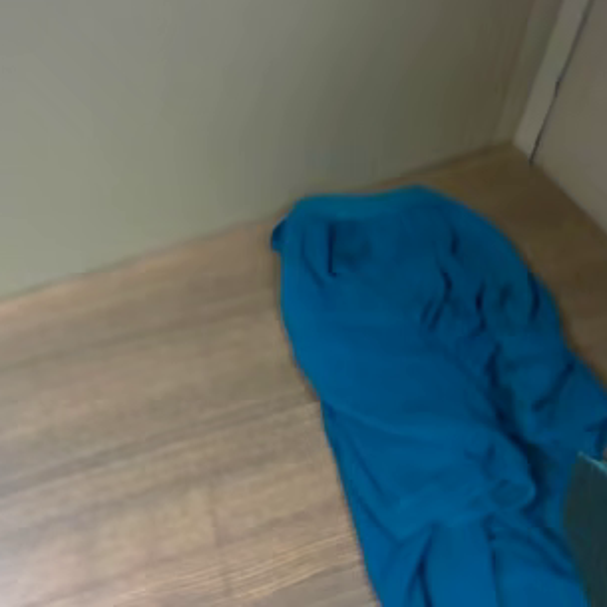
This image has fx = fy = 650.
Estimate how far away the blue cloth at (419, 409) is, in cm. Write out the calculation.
Real span ≈ 23.0 cm
Endpoints: (330, 440), (577, 356)
Span in pixels = √((577 − 330)² + (440 − 356)²) = 261 px
Distance from the camera = focal length × real span / span in pixels = 650 × 23.0 / 261 = 57.3 cm
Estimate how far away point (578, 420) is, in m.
0.52
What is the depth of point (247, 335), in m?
0.65
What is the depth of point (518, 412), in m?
0.52
